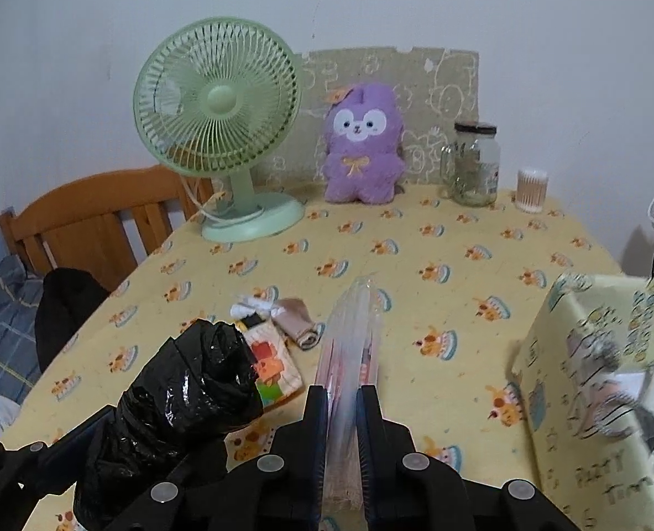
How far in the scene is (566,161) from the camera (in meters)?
0.56

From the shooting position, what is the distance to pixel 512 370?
216 mm

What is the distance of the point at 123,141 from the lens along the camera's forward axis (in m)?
0.68

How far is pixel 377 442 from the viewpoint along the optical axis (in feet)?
0.27

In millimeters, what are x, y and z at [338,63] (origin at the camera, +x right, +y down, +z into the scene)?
(17, -387, 565)

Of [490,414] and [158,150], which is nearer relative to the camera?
[490,414]

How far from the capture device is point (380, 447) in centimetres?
8.1

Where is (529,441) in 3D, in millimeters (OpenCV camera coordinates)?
(138, 115, 178)

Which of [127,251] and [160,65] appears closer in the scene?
[160,65]

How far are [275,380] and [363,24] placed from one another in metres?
0.62

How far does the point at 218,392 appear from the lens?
3.92 inches

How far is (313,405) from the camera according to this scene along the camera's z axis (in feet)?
0.34

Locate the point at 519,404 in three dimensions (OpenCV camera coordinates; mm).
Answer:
(142, 98, 206)

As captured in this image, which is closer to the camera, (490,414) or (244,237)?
(490,414)

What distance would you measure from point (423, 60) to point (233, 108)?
38.2 cm

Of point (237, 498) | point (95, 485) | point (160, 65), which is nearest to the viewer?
point (237, 498)

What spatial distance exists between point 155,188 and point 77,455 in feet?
2.40

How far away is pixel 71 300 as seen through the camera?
2.183ft

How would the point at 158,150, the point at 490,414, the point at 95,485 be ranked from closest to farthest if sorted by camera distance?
1. the point at 95,485
2. the point at 490,414
3. the point at 158,150

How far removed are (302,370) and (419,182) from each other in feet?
1.68

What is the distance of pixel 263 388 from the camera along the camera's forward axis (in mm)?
221

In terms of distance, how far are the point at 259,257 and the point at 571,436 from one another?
0.40 meters

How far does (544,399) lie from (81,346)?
1.475ft
